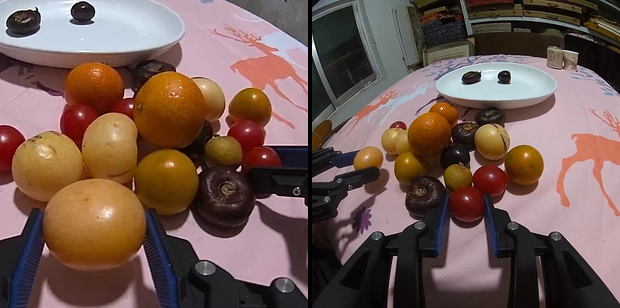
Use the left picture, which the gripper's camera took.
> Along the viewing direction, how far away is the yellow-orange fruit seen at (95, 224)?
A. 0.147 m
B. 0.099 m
B.
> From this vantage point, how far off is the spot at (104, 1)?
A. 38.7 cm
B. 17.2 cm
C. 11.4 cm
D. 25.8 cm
A.
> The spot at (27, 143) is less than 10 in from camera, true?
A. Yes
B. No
A.
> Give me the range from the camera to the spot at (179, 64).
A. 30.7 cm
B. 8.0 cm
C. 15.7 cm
A.
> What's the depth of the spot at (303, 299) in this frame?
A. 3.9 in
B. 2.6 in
B.
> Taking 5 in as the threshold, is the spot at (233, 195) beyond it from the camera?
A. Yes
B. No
A.
